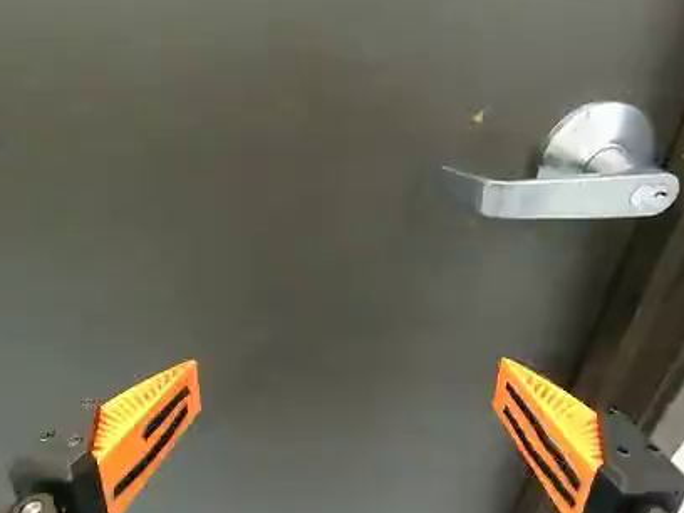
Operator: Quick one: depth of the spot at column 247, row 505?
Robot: approximately 47.6 cm
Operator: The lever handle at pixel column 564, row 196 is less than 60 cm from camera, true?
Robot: yes
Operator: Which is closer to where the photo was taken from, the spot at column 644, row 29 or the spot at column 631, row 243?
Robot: the spot at column 644, row 29
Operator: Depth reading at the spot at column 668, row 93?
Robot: approximately 29.4 cm
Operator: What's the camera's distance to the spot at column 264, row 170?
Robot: approximately 29.9 cm
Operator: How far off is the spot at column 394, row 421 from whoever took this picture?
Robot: approximately 43.0 cm
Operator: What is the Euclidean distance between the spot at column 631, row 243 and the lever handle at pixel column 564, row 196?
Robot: approximately 15.0 cm
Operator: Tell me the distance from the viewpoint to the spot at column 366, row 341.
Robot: approximately 37.7 cm
